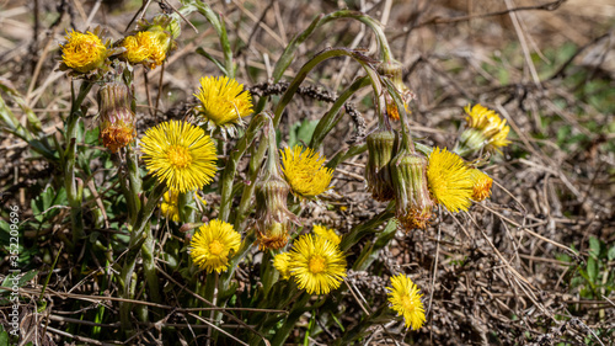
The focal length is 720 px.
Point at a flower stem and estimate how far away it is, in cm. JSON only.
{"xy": [70, 164], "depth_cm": 29.0}
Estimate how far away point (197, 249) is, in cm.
26.6
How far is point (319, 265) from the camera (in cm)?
27.3
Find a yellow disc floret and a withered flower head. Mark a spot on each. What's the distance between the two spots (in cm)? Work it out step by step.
Yellow disc floret: pixel (180, 155), depth ~ 25.7 cm
Withered flower head: pixel (273, 212), depth ~ 25.4 cm
Offset in the image plane ~ 3.9 cm
Depth offset = 25.7 - 25.4 = 0.3 cm
Straight-line distance = sqrt(offset in the image plane**2 + depth offset**2) = sqrt(3.9**2 + 0.3**2) = 3.9 cm
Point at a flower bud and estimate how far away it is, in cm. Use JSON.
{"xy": [411, 191], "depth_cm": 25.2}
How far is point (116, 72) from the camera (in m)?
0.263
